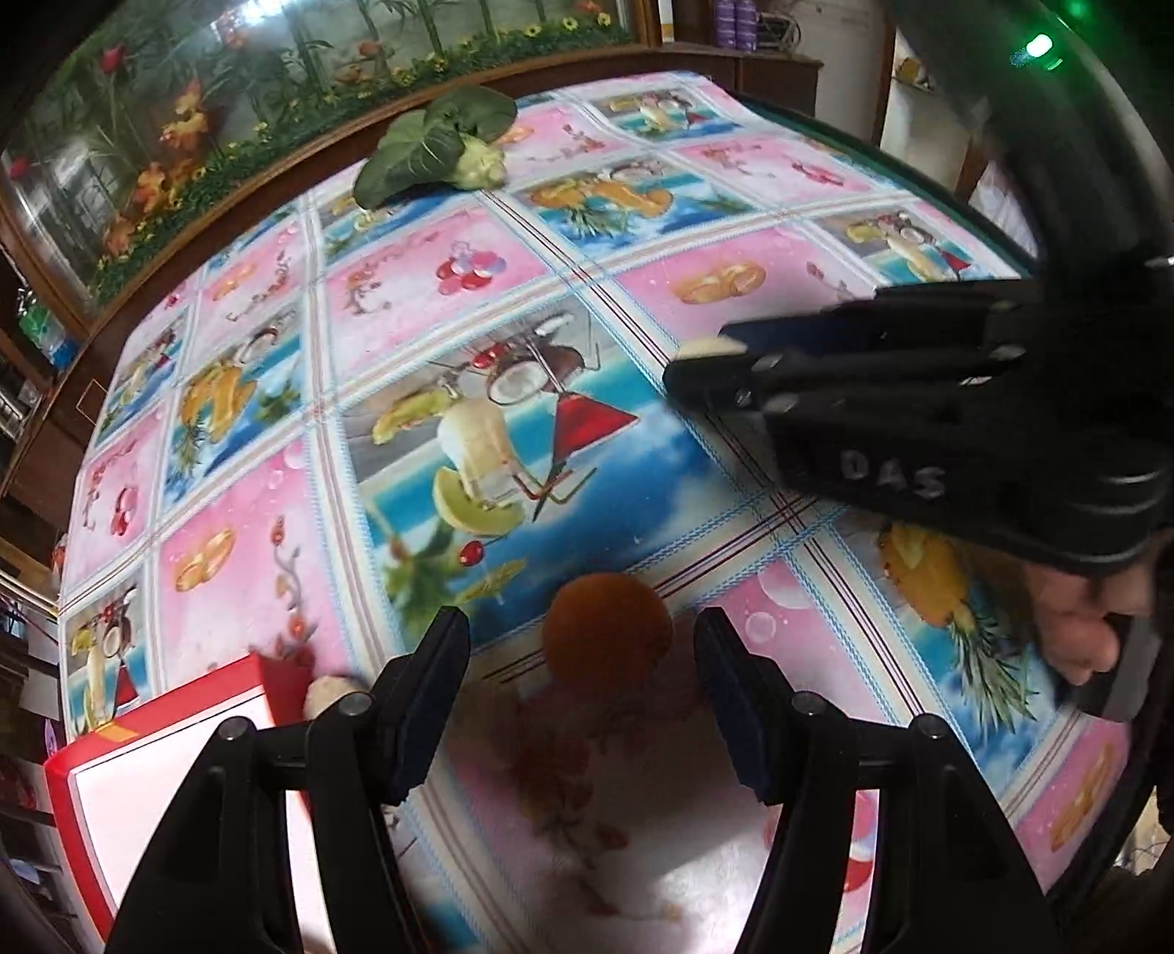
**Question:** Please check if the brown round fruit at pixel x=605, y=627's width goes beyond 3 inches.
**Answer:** no

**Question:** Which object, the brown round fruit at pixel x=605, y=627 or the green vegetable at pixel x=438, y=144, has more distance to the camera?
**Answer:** the green vegetable

